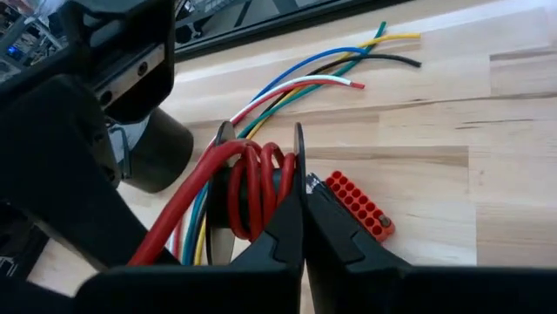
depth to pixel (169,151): 348 millimetres
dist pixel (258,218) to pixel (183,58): 493 millimetres
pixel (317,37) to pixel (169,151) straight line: 236 millimetres
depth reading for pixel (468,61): 245 millimetres
